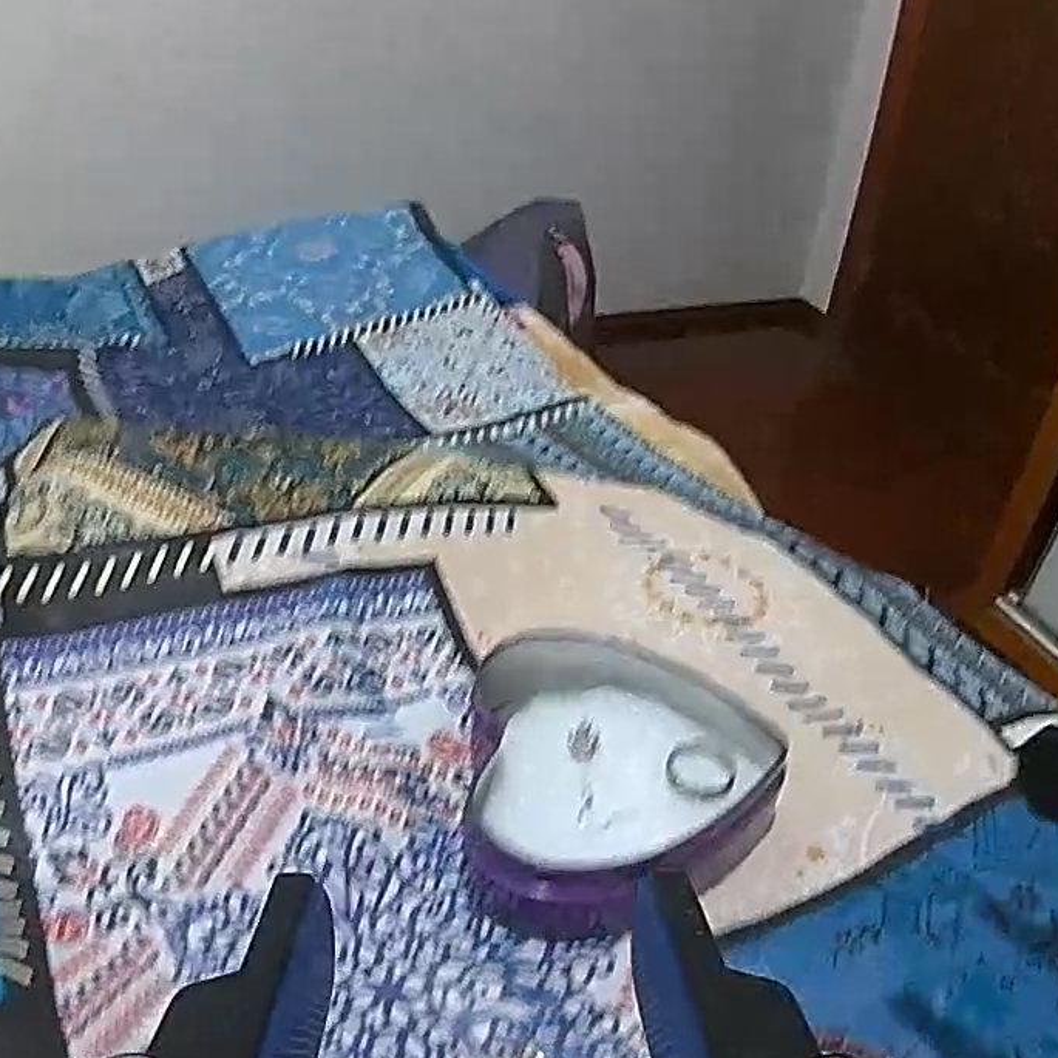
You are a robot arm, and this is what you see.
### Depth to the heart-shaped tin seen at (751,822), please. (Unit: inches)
10.8in.

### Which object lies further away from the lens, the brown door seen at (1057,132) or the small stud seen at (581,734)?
Probably the brown door.

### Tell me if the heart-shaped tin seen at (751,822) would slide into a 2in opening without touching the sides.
No

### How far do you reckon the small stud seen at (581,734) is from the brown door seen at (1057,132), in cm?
roughly 185.0cm

